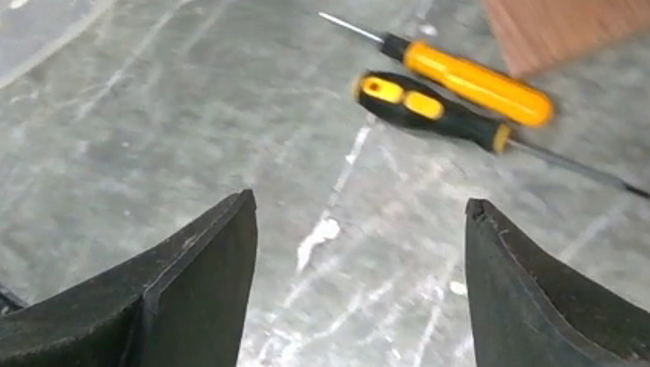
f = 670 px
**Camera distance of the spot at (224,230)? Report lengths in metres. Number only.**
0.123

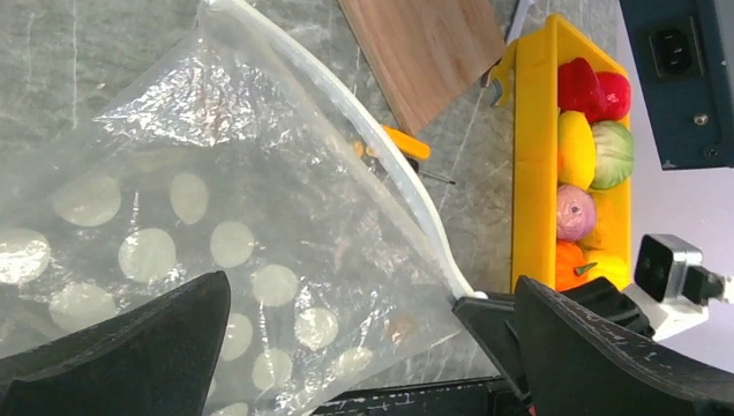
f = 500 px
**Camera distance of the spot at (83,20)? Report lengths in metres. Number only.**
0.318

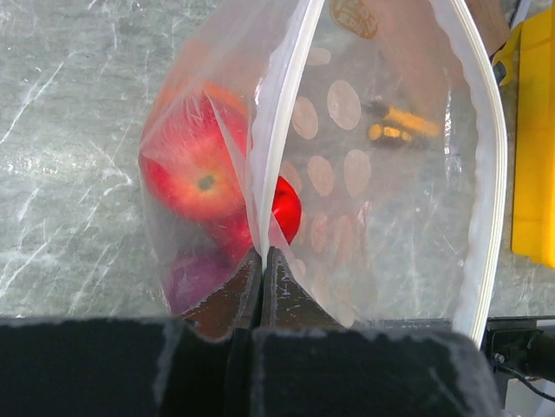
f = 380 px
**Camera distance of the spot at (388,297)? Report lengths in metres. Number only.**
0.430

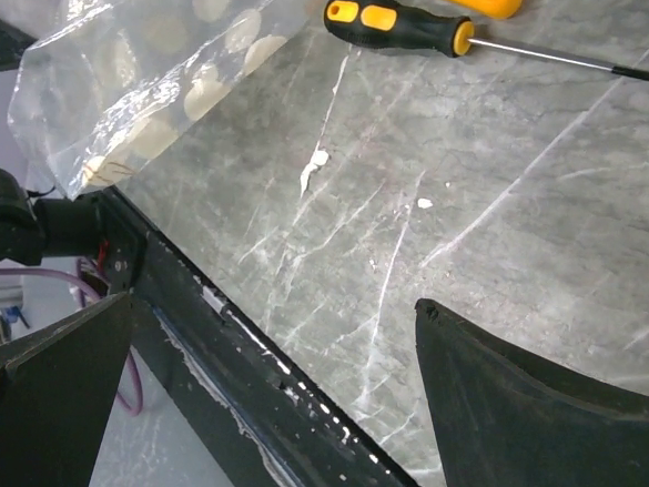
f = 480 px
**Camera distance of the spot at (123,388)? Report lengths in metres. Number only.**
0.492

